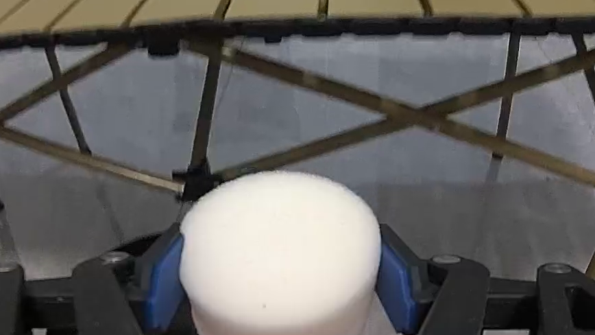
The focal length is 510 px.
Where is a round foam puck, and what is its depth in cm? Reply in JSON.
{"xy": [280, 271], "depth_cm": 10.4}
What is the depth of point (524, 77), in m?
0.349
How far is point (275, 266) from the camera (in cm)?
10.5
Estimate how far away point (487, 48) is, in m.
1.205
